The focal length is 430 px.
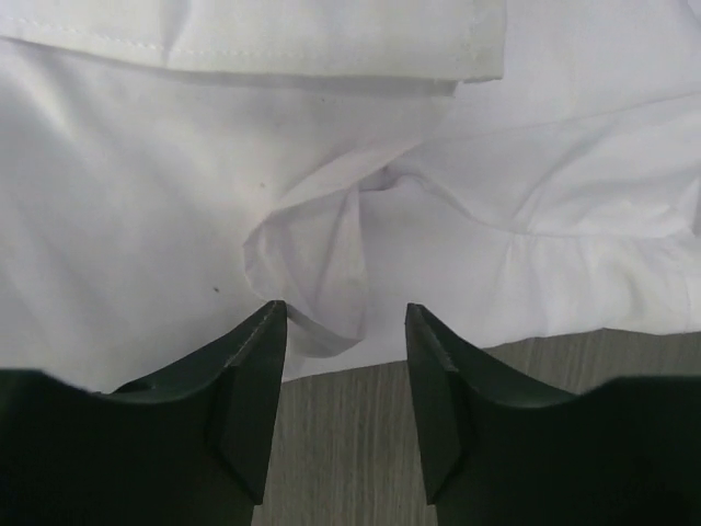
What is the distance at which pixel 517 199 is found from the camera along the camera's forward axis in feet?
0.706

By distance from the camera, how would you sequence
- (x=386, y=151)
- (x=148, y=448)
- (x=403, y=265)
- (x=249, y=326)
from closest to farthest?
1. (x=148, y=448)
2. (x=249, y=326)
3. (x=386, y=151)
4. (x=403, y=265)

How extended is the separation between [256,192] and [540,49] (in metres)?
0.142

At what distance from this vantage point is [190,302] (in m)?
0.164

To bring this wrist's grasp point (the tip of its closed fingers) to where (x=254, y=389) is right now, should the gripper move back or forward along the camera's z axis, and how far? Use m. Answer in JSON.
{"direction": "back", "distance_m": 0.047}

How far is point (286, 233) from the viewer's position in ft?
0.542

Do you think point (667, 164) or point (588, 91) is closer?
point (588, 91)

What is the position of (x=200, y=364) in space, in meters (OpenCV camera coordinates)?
(-0.032, 0.021, 0.090)

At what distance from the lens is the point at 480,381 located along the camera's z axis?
0.263 feet

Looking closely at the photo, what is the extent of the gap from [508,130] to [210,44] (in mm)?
134

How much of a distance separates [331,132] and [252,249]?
0.053 metres

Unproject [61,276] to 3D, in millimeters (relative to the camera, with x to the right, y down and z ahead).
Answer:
(-105, 5, 154)

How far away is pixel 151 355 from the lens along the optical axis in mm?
169

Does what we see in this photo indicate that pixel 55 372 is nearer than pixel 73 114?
No

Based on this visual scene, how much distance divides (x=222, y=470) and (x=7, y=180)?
126mm

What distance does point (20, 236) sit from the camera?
5.79 inches

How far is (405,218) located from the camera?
0.194 meters

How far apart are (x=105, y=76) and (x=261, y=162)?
54 millimetres

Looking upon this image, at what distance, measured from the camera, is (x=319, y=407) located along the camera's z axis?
210 mm

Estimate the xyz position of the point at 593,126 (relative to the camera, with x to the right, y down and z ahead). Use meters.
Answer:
(0.120, -0.068, 0.212)

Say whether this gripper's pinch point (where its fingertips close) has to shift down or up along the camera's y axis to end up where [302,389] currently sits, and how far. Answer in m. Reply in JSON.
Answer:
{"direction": "down", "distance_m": 0.043}

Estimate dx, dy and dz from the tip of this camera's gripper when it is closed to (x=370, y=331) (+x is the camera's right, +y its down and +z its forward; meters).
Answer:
(0.011, 0.014, 0.048)

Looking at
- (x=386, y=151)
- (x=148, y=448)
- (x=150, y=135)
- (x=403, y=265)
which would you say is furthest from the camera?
(x=403, y=265)

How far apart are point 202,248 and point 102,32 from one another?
0.074 meters

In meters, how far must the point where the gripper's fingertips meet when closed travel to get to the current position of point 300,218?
0.042

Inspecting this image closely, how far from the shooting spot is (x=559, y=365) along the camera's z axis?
26.1 centimetres
